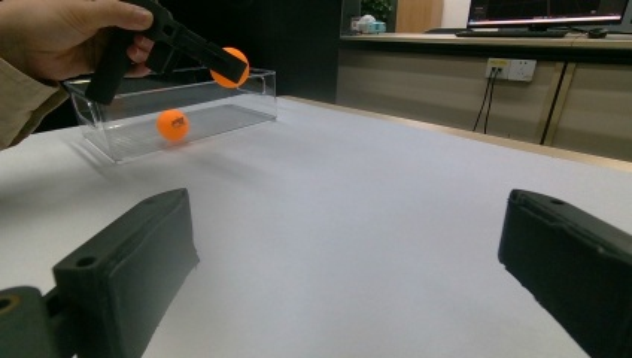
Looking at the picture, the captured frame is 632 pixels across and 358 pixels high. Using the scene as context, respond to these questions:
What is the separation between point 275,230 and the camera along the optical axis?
0.257m

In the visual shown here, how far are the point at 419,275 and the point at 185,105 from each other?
0.346m

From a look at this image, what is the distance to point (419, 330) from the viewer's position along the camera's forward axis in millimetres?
173

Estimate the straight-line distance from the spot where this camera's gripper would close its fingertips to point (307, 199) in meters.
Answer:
0.191

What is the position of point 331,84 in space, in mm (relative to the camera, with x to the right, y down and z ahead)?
(68, -396, 1361)

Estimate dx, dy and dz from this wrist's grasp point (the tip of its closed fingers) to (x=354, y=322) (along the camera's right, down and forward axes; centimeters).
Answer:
(1.2, 7.3, 6.6)

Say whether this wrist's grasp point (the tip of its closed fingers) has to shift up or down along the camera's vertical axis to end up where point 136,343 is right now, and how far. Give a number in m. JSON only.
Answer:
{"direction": "down", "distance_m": 0.027}

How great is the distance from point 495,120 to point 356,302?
1503mm

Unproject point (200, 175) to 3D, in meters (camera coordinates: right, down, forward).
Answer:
(-0.124, -0.004, 0.350)

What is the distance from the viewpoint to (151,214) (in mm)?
75

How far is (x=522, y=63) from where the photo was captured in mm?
1270

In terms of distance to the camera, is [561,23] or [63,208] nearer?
[63,208]

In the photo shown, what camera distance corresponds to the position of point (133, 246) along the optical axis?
65 mm

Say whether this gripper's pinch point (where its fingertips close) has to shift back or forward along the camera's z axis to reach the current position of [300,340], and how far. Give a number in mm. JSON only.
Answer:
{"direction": "forward", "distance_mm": 56}

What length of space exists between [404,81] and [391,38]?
22.3cm

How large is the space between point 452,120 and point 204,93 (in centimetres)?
140.1

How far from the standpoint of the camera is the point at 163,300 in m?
0.077

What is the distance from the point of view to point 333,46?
130.4cm

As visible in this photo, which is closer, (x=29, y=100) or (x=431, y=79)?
(x=29, y=100)

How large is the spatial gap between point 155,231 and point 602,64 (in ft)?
5.115

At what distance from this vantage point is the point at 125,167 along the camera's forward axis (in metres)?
0.372

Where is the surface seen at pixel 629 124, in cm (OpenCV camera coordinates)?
(111.9, -19.3, 114.8)

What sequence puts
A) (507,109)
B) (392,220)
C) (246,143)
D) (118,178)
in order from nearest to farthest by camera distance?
(392,220)
(118,178)
(246,143)
(507,109)

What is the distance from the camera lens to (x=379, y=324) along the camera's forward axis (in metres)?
0.177

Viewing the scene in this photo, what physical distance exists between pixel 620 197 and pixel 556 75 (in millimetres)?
1219

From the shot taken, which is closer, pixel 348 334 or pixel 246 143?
pixel 348 334

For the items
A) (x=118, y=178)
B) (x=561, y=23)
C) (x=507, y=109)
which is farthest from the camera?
(x=561, y=23)
